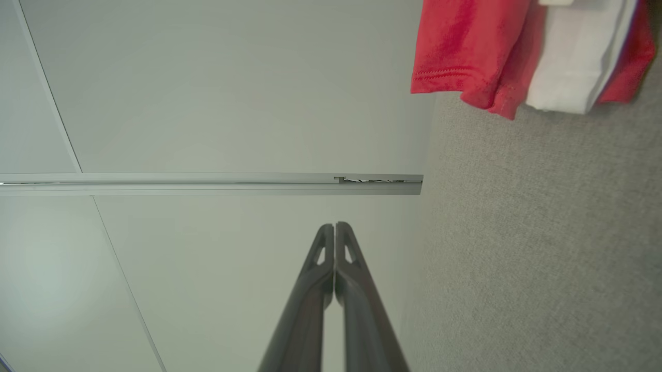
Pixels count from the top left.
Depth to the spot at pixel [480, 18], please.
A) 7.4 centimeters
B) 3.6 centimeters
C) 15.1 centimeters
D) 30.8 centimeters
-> C) 15.1 centimeters
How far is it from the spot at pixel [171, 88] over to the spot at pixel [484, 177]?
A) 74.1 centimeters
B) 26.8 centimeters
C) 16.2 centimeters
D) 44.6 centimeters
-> A) 74.1 centimeters
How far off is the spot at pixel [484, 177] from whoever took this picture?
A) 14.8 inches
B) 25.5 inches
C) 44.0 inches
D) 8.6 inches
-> D) 8.6 inches
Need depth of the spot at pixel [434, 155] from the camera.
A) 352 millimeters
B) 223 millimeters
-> A) 352 millimeters
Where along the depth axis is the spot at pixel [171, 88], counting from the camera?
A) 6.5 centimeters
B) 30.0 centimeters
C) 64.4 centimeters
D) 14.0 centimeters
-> C) 64.4 centimeters
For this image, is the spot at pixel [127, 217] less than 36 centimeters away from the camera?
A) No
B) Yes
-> A) No
